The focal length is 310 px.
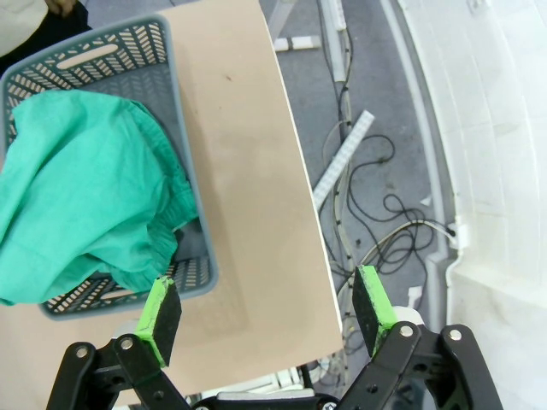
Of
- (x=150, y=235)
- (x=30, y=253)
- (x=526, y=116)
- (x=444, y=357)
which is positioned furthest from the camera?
(x=526, y=116)

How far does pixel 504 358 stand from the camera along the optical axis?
1.032 metres

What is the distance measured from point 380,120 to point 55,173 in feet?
4.728

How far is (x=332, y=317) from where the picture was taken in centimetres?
46.9

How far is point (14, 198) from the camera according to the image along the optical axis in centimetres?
20.8

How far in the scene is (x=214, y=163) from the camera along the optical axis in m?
0.418

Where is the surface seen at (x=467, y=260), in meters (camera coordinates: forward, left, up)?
(1.413, -1.022, -0.260)

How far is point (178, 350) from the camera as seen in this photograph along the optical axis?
0.433 m

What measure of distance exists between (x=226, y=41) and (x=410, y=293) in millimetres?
1529

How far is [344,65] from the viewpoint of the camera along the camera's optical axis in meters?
1.354

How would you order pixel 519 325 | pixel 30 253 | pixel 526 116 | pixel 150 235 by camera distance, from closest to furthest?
pixel 30 253
pixel 150 235
pixel 526 116
pixel 519 325

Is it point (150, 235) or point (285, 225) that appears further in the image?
point (285, 225)

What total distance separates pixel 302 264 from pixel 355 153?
3.540 ft

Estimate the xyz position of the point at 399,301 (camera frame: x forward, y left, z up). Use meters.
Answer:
(1.507, -0.660, -0.480)

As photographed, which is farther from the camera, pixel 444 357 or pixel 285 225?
pixel 285 225

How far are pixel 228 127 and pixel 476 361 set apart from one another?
39.9 cm

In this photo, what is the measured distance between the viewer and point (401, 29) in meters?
1.364

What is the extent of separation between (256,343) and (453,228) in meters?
1.358

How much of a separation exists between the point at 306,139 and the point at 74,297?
1.204 metres

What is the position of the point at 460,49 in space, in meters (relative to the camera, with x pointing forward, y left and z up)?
(1.062, -0.813, 0.702)

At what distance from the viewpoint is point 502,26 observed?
2.538 ft

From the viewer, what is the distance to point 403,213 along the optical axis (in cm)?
147.8

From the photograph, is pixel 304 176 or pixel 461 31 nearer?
pixel 304 176
